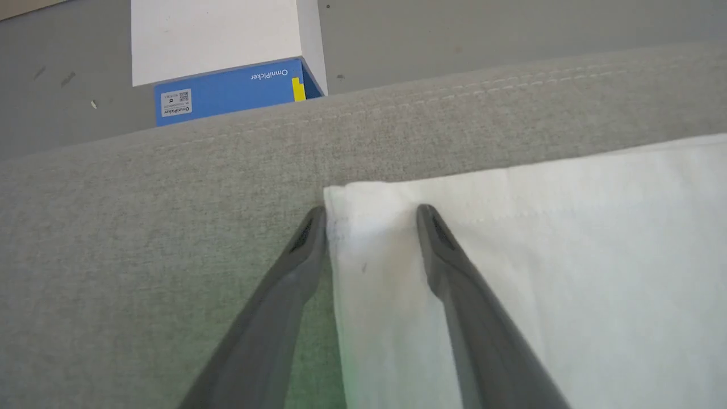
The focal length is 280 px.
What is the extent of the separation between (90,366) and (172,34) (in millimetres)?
387

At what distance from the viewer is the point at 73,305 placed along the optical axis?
106 mm

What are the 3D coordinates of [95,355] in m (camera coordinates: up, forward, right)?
(-0.064, 0.104, -0.106)

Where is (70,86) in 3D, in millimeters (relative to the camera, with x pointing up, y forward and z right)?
(224, 540, -600)

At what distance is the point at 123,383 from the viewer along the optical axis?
102 mm

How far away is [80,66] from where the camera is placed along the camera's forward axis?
527 mm

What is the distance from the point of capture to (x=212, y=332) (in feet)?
0.331

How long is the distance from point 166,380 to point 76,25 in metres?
0.779

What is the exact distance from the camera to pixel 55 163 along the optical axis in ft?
0.406

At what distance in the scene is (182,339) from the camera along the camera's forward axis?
10.1 centimetres

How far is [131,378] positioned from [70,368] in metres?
0.029

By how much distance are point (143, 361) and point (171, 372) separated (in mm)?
12

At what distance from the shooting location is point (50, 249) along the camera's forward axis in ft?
0.369

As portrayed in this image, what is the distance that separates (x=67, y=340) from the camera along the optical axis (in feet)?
0.347

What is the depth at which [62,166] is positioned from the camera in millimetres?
122

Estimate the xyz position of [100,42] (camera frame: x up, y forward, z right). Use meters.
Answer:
(0.299, 0.519, -0.515)
